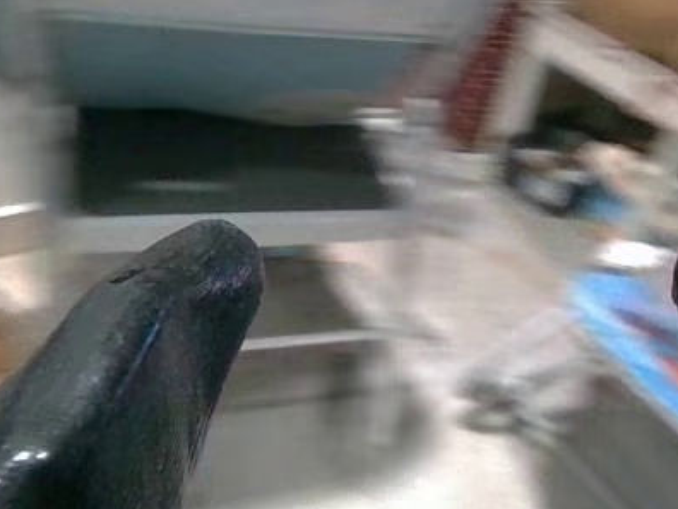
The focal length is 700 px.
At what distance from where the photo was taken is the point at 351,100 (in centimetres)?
84.8

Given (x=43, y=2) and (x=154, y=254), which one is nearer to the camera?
(x=154, y=254)

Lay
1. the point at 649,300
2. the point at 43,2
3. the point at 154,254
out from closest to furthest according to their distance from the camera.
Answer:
1. the point at 154,254
2. the point at 43,2
3. the point at 649,300

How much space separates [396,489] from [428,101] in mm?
514

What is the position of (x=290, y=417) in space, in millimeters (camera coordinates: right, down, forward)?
(-68, 230, 1006)

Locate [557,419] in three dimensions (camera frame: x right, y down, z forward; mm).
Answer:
(344, 259, 1076)

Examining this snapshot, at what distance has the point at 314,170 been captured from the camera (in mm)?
817

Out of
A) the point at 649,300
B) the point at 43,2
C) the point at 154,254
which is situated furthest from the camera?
the point at 649,300

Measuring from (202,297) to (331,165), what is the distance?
29.63 inches

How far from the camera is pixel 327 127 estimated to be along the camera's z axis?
882mm

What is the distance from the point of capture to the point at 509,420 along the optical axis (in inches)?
41.79

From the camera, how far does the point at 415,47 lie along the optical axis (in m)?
0.755

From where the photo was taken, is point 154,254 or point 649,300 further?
point 649,300

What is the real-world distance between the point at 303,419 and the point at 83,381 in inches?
38.15

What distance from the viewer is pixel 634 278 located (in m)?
0.898

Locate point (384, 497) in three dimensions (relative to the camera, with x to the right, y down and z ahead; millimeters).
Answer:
(61, 321, 930)

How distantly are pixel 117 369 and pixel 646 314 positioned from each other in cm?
92.0

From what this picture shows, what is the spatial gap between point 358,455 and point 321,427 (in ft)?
0.219

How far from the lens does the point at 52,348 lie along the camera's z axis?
0.067 metres

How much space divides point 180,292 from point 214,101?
0.792 m

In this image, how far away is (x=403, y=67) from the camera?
0.798m

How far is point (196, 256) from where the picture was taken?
8.5 cm
